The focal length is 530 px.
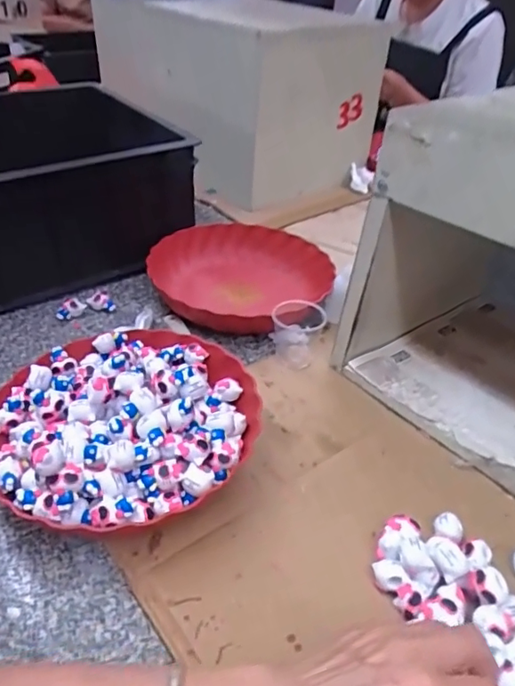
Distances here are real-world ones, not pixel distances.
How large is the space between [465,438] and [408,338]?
0.535ft

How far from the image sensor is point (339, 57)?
861 millimetres

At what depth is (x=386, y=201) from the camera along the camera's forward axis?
476 millimetres

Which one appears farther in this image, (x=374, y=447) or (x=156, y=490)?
(x=374, y=447)

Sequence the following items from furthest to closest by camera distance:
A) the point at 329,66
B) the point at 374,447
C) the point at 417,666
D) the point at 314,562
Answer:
the point at 329,66
the point at 374,447
the point at 314,562
the point at 417,666

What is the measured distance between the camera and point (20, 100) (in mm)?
868

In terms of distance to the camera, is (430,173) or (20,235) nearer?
(430,173)

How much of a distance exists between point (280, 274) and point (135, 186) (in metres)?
0.23

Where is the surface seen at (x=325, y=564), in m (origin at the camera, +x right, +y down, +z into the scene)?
(0.054, 0.176, 0.425)

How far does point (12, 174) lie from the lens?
607 mm

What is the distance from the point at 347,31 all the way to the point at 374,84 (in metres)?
0.11

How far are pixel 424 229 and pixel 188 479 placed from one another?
0.38m

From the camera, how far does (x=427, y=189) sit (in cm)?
45.5

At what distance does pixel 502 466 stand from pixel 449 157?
0.28 m

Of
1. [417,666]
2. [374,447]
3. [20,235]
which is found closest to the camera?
[417,666]

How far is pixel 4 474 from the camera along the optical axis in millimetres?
426

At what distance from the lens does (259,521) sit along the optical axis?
1.491 ft

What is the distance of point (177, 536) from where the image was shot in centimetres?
44.0

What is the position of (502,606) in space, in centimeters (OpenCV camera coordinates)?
(17.1, 18.4, 37.5)

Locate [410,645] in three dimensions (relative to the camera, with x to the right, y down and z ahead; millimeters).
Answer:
(82, 161, 285)

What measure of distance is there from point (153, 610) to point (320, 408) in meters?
0.27

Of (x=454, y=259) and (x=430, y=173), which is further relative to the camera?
(x=454, y=259)

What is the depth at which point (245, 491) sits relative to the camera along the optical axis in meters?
0.48
